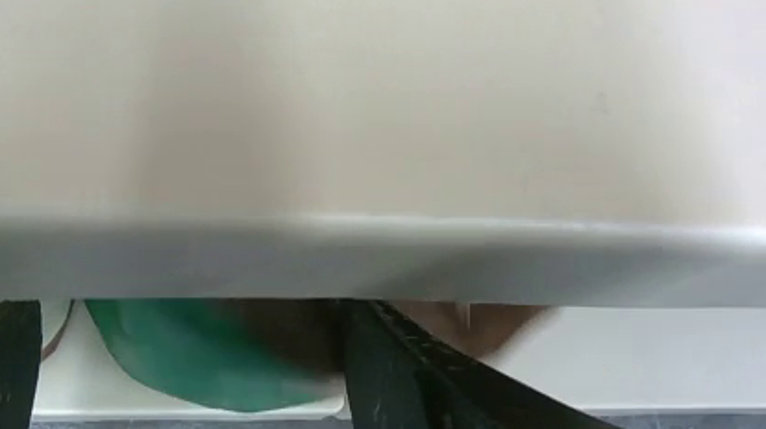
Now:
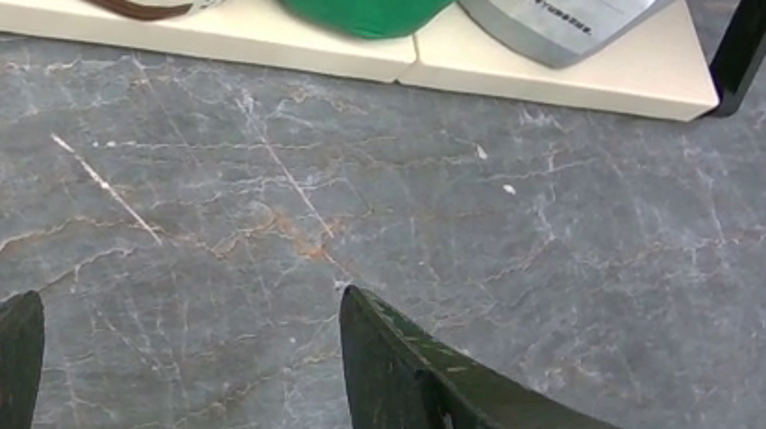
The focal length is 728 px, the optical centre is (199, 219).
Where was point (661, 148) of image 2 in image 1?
out of view
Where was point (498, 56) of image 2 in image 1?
hidden
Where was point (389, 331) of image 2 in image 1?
on the gripper
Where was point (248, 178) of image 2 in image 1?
out of view
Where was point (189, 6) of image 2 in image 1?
out of view
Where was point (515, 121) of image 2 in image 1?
out of view
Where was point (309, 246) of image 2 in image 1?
out of view
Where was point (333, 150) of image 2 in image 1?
out of view
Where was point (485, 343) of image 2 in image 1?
out of view
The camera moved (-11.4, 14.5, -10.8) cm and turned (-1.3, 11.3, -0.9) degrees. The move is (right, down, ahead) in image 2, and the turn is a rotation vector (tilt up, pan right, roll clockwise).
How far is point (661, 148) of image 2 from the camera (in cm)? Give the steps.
Match in image 1: out of view, so can't triangulate
Estimated depth ≈ 46.5 cm
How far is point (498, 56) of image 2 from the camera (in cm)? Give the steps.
Match in image 1: hidden, so can't triangulate
Estimated depth ≈ 39.8 cm
